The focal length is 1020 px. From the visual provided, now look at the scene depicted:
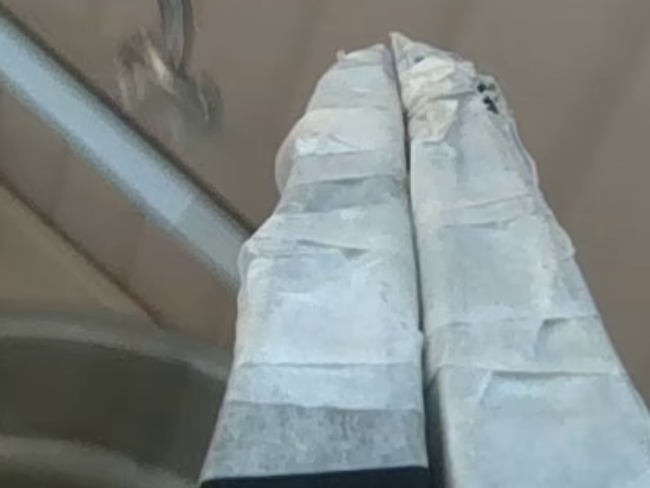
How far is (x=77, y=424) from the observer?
468 millimetres

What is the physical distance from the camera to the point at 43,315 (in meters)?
0.453

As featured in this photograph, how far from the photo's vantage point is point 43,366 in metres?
0.453

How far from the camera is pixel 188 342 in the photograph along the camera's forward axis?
469 mm

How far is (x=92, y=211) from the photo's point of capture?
0.647 meters

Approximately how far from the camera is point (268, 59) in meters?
0.531
